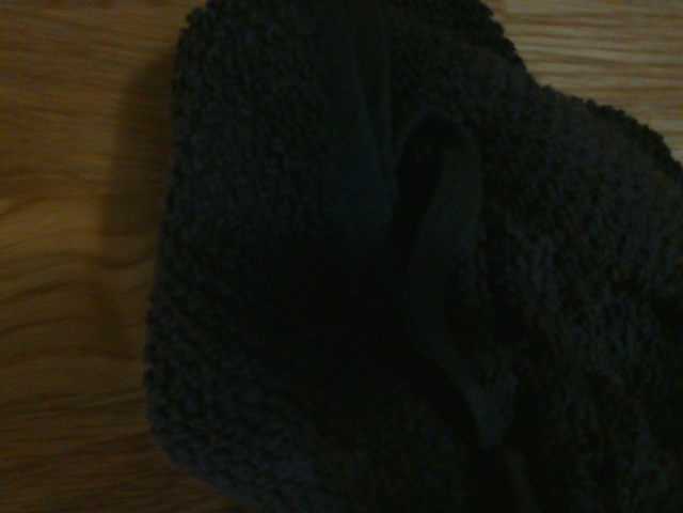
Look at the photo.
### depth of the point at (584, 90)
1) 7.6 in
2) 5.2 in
1)

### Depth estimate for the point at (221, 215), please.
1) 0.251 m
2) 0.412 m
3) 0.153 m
3)

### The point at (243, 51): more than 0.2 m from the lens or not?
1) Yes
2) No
2)

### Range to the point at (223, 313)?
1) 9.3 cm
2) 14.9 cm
2)

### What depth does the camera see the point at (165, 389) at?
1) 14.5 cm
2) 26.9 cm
1)

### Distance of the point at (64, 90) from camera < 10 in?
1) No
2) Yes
2)

